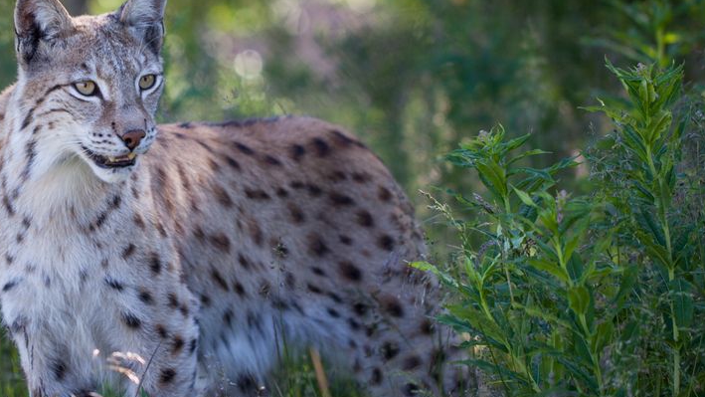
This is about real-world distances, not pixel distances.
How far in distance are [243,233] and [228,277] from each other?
0.74 feet

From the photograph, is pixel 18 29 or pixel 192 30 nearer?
pixel 18 29

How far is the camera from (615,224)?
13.4 feet

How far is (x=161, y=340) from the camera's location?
4.81 metres

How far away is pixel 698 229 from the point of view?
4085 mm

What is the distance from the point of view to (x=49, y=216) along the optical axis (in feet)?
15.8

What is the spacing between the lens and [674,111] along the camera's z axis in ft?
15.5

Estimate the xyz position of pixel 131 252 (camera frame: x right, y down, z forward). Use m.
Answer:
(-0.93, 0.23, 4.87)

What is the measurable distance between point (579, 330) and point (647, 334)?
0.36 metres

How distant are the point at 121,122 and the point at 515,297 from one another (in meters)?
1.75

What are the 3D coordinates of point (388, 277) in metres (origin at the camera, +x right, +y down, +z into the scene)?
(0.17, 0.37, 5.49)

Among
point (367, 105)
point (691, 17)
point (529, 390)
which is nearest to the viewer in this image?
point (529, 390)

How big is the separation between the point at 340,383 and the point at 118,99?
5.53ft

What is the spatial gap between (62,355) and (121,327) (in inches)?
11.7

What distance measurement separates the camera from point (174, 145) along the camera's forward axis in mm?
5457

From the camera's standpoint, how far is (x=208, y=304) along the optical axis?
5330mm

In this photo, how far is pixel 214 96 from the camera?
25.4 feet

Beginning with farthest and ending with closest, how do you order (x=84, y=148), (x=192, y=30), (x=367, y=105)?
1. (x=192, y=30)
2. (x=367, y=105)
3. (x=84, y=148)

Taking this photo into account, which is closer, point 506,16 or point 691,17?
point 691,17

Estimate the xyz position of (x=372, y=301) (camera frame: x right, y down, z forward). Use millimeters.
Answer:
(89, 469, 5304)

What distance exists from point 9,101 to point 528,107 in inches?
129

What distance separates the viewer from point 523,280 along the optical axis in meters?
4.17

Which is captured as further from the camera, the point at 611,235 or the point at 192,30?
the point at 192,30
